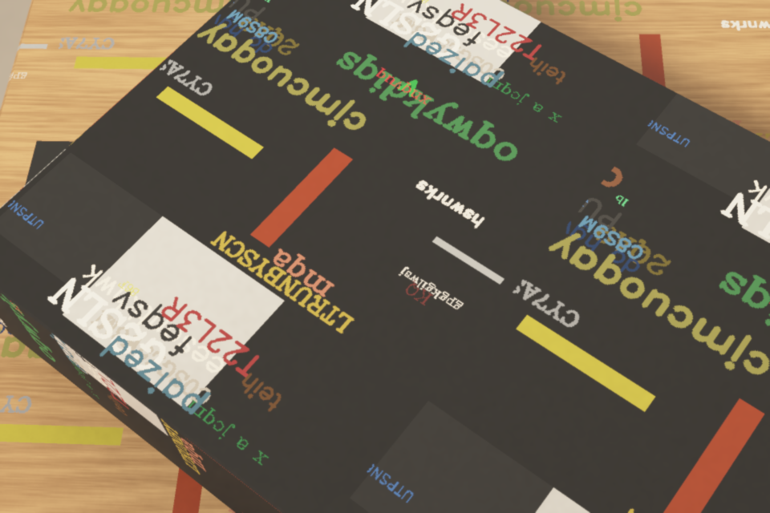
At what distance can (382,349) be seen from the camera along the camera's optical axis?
33.2 centimetres

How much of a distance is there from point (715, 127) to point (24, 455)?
261 mm

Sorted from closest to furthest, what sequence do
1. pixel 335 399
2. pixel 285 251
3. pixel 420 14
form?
1. pixel 335 399
2. pixel 285 251
3. pixel 420 14

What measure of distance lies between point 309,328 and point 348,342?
0.043 feet

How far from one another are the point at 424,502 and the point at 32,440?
0.154m

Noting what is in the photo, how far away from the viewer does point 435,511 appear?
30.5 centimetres

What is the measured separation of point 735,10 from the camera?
470mm

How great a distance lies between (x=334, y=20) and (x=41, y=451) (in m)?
0.184

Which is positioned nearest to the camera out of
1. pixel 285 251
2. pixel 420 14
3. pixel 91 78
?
pixel 285 251

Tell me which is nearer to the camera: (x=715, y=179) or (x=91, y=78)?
(x=715, y=179)

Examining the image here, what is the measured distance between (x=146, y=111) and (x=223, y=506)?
0.138 meters

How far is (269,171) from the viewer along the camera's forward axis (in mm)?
367

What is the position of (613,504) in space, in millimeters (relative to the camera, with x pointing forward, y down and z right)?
(304, 69, 63)

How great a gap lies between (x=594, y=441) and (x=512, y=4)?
0.755 ft

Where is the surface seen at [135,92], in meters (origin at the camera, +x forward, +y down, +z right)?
(0.387, -0.058, -0.088)

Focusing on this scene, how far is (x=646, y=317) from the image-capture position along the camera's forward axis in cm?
33.3

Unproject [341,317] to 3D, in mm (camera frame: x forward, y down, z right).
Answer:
(338, 19, -13)

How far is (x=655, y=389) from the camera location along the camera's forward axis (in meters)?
0.321

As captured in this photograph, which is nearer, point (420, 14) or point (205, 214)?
point (205, 214)

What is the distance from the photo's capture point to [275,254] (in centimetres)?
35.0

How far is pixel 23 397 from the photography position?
0.392 m

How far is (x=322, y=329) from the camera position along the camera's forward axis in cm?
33.6
